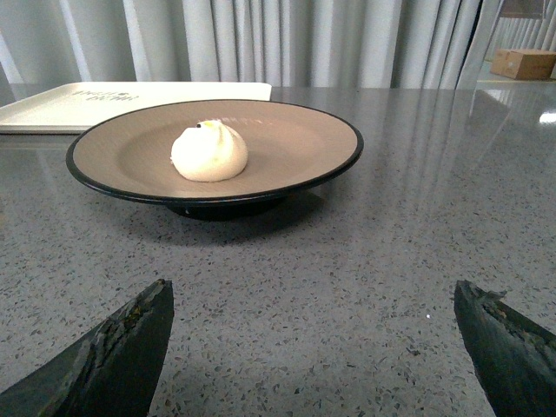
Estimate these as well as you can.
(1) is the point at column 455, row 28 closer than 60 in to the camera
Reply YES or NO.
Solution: YES
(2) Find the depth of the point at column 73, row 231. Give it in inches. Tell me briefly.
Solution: Close to 9.6 in.
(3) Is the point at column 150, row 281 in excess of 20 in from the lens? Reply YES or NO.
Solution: NO
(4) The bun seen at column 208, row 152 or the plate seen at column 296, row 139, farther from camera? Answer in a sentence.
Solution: The plate is the more distant one.
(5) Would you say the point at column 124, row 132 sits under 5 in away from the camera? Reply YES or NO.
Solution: NO
